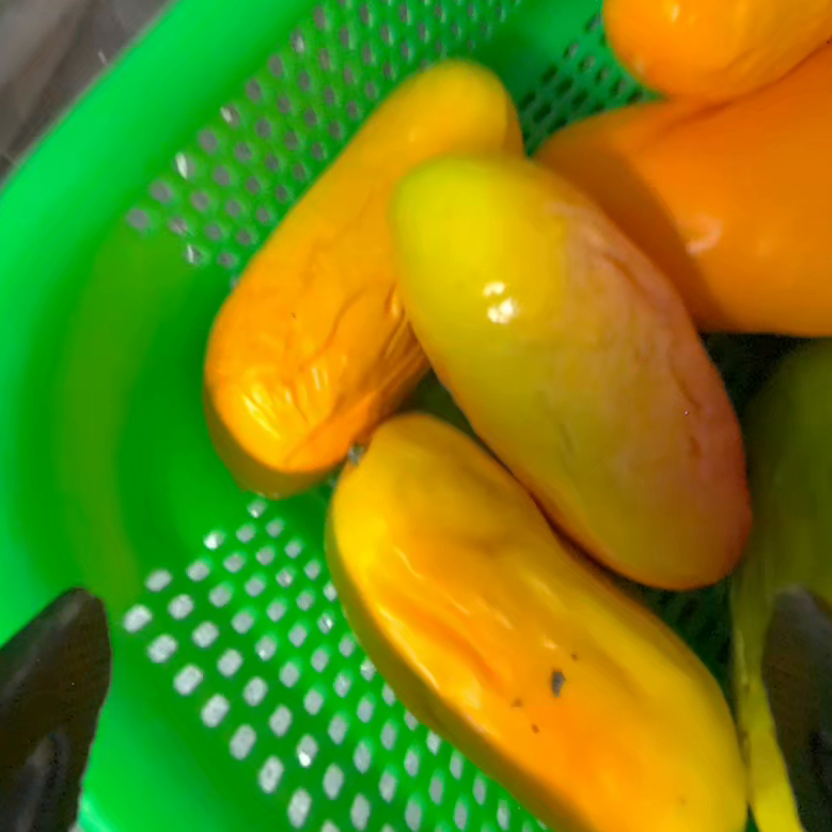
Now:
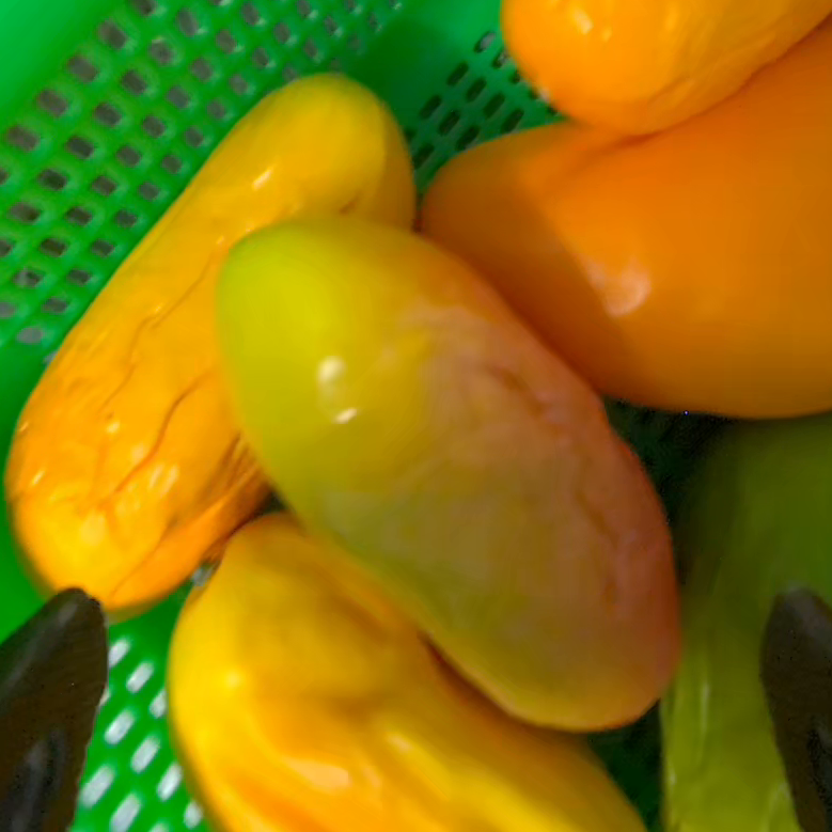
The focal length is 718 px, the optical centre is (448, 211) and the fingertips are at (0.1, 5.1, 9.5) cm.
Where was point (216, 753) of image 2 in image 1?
[375, 577]
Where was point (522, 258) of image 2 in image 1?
[617, 207]
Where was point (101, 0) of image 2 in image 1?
out of view
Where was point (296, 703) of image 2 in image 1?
[440, 540]
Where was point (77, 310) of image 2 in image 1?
[257, 241]
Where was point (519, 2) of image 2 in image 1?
out of view
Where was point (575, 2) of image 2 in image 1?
out of view
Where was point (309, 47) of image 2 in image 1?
[438, 44]
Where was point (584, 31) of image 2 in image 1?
[674, 17]
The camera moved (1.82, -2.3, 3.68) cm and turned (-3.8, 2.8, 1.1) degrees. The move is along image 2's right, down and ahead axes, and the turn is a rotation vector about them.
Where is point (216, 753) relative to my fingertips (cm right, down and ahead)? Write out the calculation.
Match in image 1: (375, 577)
Lens distortion: small
With the camera's turn undone = (375, 577) rotated by (3.8, -2.8, -1.1) degrees = (349, 522)
Disparity in y = 522 − 753 = -231 px
Pixels from centre = 522 − 211 = 311 px
Depth = (focal length × move down − pixels from centre × move ahead) ÷ disparity = (718 × (-2.3) − 311 × 3.68) ÷ (-231) = (-1651.4 − 1144.48) ÷ (-231) = -2795.88 ÷ (-231) = 12.1 cm
Right of the camera ≈ -3.9 cm
Down from the camera ≈ 8.5 cm
Offset = (right, down, depth) − fingertips = (-3.9, 8.5, 12.1) − (0.1, 5.1, 9.5) = (-4.0, 3.4, 2.6) cm
Between the fingers? no
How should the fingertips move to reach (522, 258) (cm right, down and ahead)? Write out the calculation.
Match in image 1: (617, 207)
Lens distortion: small
With the camera's turn undone = (617, 207) rotated by (3.8, -2.8, -1.1) degrees = (580, 157)
Disparity in y = 157 − 258 = -101 px
Pixels from centre = 157 − 211 = -54 px
Depth = (focal length × move down − pixels from centre × move ahead) ÷ disparity = (718 × (-2.3) − (-54) × 3.68) ÷ (-101) = (-1651.4 − (-198.72)) ÷ (-101) = -1452.68 ÷ (-101) = 14.4 cm
Right of the camera = (x − centre x) × depth ÷ focal length = (522 − 448) × 14.4 ÷ 718 = 1.5 cm
Down from the camera = (y − centre y) × depth ÷ focal length = (258 − 211) × 14.4 ÷ 718 = 0.9 cm
Offset = (right, down, depth) − fingertips = (1.5, 0.9, 14.4) − (0.1, 5.1, 9.5) = (1.4, -4.2, 4.9) cm
Between the fingers? no
